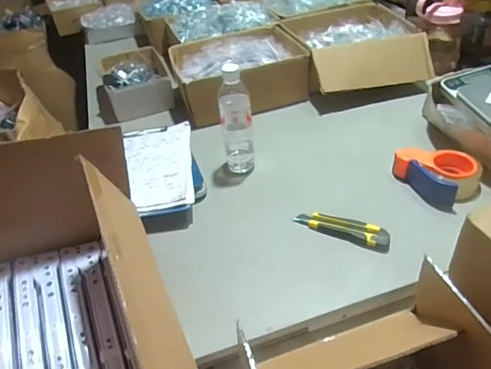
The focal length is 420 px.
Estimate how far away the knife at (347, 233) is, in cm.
72.8
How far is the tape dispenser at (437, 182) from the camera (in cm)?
79.3
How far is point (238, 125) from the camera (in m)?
0.803
